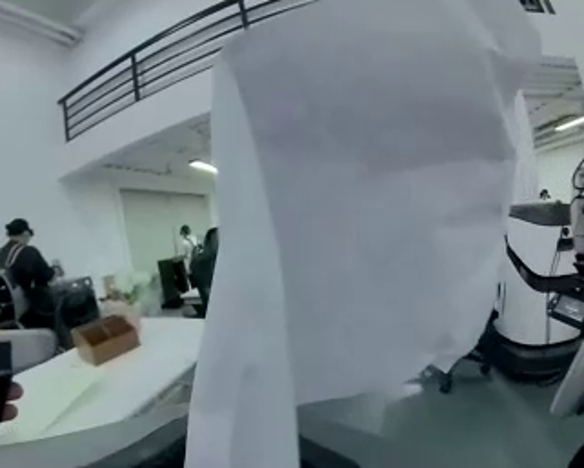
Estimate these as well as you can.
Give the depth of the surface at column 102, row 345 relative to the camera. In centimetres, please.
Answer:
73.3 cm
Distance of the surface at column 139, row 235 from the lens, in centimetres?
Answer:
497.2 cm
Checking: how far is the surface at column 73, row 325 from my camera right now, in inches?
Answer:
100.9 in
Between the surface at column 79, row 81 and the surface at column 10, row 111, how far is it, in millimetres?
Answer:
1250 mm
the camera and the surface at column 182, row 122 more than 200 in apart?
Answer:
No
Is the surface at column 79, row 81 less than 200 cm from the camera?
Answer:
No
